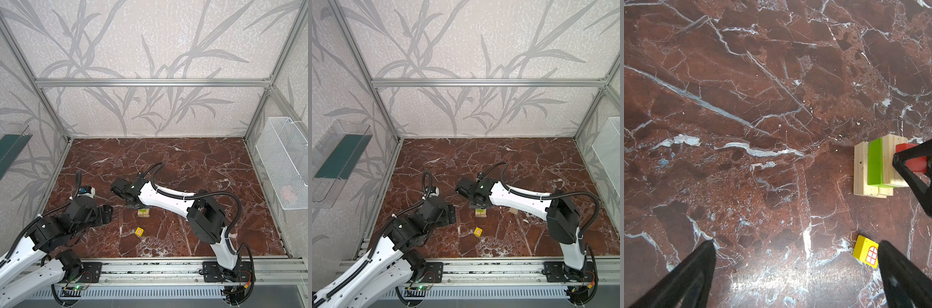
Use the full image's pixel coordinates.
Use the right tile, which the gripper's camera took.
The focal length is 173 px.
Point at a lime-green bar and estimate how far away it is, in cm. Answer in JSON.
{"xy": [875, 165], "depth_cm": 23.9}
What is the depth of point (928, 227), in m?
0.295
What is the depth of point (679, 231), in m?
0.209
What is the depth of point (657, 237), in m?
0.203
